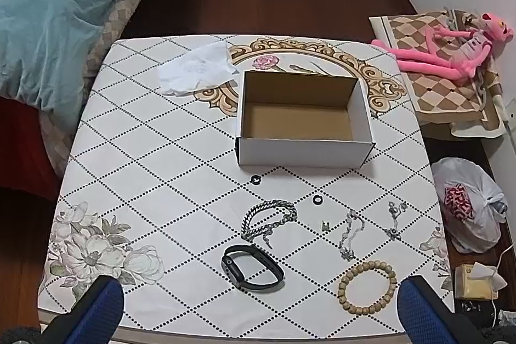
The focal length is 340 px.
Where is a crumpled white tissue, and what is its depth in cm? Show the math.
Location: (195, 70)
Edge pixels: (158, 83), (230, 59)
Span in pixels = sqrt((230 - 158)**2 + (83 - 59)**2) = 76 px
Actual span ~ 12.8 cm
Distance from the camera = focal length * actual span / span in pixels = 340 * 12.8 / 76 = 57.3 cm
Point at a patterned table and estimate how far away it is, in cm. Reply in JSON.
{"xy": [157, 180], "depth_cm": 45.4}
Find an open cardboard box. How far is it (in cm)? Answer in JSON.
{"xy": [302, 119], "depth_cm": 50.8}
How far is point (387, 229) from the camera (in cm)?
43.3
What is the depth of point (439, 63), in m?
0.898
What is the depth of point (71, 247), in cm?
40.2
